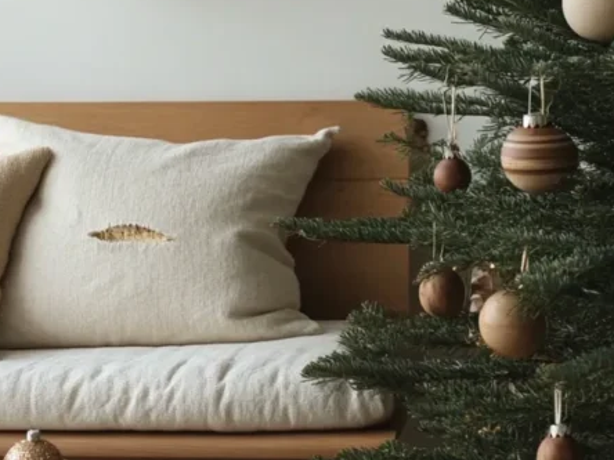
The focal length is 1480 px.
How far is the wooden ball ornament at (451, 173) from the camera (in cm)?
199.7
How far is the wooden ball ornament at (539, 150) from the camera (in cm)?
169.6
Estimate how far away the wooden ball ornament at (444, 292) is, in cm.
200.4
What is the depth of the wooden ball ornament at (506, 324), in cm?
175.0
